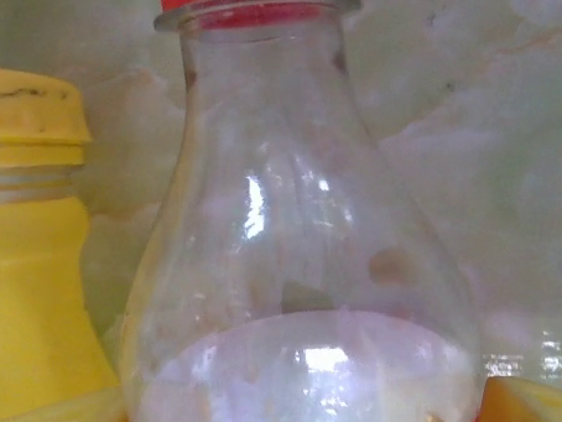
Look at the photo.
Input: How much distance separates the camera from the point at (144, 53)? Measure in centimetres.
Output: ~11.7 centimeters
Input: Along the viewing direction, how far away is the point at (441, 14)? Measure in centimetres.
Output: ~9.9 centimeters
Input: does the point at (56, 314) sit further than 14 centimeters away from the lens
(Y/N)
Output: N
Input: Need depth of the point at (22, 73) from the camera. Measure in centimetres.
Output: ~10.3 centimeters
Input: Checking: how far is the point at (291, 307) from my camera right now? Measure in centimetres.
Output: ~7.1 centimeters
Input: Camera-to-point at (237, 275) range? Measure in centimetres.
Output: ~7.3 centimeters
